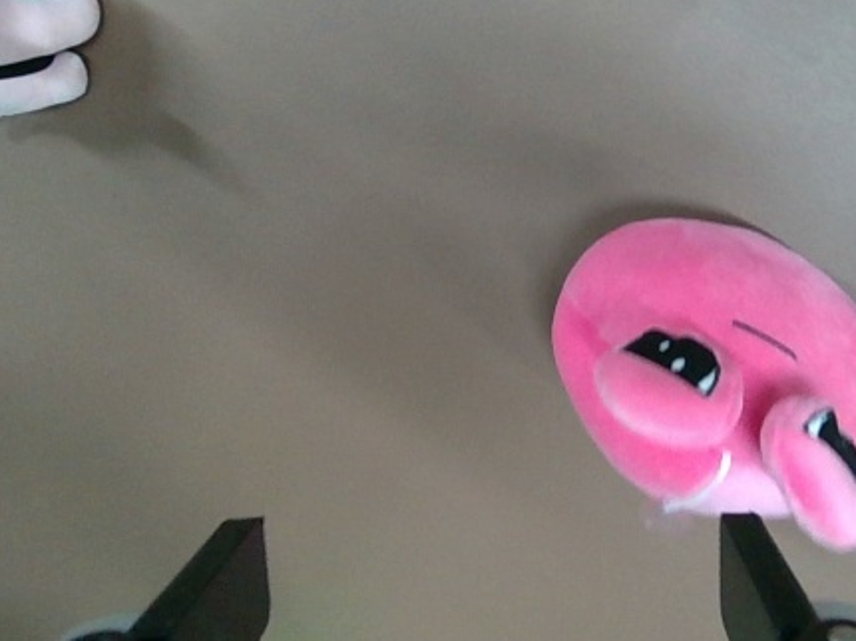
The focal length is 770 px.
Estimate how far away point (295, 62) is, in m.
0.54
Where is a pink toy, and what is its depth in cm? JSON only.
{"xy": [723, 369], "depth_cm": 32.3}
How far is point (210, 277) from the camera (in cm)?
58.8
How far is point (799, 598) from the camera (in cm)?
11.7
